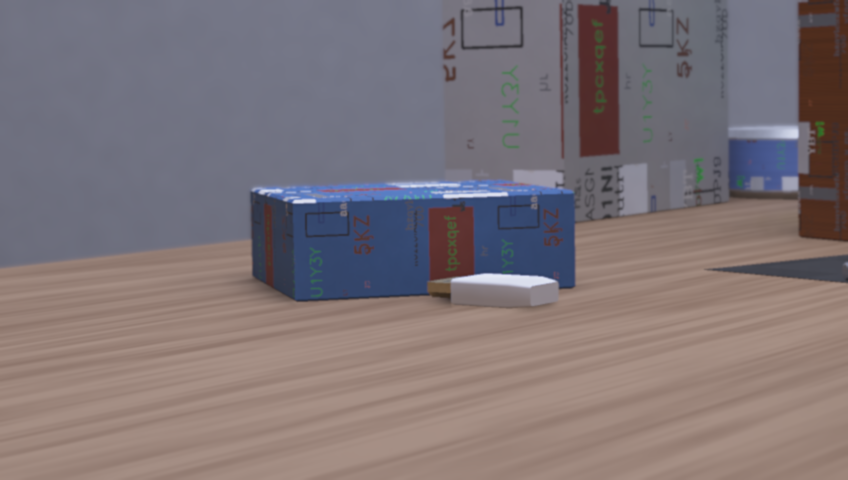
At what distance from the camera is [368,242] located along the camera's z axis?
51.4 cm

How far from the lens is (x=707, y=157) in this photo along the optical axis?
2.882 ft

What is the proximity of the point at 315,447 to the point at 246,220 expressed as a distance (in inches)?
113.70

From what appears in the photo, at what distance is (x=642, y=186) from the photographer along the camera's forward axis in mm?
828

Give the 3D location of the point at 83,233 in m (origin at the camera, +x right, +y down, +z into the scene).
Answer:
(-0.588, -0.011, 3.157)

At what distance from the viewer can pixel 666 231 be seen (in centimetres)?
73.1

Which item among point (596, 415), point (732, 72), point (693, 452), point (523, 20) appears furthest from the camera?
point (732, 72)

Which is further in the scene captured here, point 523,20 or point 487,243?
point 523,20

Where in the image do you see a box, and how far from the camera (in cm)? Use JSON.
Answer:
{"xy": [407, 236], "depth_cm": 51.7}

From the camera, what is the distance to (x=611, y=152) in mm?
805

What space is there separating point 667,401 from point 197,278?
0.887 feet

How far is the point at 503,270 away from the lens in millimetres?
525

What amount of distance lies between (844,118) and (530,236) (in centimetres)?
18.9

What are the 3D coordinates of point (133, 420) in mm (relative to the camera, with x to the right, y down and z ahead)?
(-53, 33, 331)

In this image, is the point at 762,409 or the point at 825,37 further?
the point at 825,37

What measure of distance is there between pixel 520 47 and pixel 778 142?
7.40 inches

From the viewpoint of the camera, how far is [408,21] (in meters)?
3.166

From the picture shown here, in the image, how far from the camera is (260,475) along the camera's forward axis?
11.07 inches
